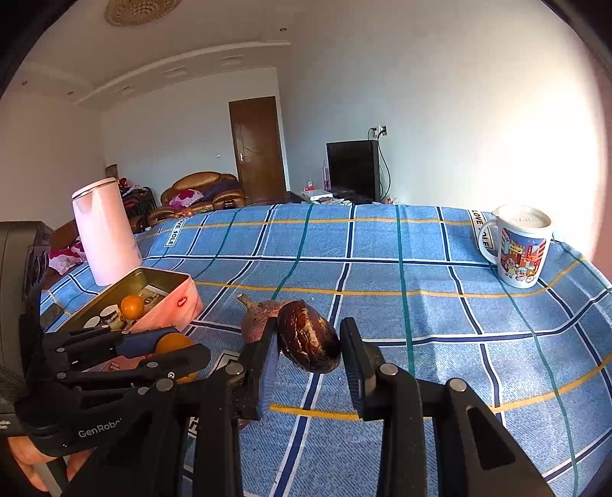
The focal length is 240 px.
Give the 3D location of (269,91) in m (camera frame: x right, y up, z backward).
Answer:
(-0.750, 3.243, -3.539)

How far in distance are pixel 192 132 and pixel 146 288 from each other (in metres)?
4.281

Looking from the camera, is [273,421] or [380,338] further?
[380,338]

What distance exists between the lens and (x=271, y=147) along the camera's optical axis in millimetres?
4062

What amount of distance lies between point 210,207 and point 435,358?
10.702ft

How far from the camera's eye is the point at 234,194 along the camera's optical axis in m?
3.209

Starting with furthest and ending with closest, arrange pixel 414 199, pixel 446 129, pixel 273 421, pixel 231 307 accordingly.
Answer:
1. pixel 414 199
2. pixel 446 129
3. pixel 231 307
4. pixel 273 421

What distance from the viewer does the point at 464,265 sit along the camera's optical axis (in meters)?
0.296

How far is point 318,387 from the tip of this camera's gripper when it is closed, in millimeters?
74

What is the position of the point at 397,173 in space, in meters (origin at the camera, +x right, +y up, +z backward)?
(0.617, 0.622, -1.461)

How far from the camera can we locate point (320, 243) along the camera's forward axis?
374 mm

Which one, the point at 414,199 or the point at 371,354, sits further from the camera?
the point at 414,199

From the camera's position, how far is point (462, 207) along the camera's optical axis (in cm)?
103.2

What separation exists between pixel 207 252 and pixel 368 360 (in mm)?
403

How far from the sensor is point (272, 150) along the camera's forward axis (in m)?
4.097

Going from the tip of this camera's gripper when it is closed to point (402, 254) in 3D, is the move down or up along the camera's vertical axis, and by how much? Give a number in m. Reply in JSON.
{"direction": "up", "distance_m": 0.050}

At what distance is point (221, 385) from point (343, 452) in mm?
111

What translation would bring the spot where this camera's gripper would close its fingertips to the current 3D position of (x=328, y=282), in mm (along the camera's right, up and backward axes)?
(25, 12, -171)

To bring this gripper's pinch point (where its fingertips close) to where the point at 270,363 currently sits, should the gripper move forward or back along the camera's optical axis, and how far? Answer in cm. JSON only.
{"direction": "back", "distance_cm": 4.2}

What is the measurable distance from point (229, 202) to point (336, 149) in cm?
192.4

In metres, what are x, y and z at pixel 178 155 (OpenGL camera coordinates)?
(-2.337, 1.950, -3.437)

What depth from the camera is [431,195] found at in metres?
1.231

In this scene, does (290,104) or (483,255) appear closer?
(483,255)

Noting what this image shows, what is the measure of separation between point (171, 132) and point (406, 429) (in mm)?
4690

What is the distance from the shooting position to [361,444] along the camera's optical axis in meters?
0.119

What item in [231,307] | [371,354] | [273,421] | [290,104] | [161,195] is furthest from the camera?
[161,195]

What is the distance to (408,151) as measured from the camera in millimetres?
1293
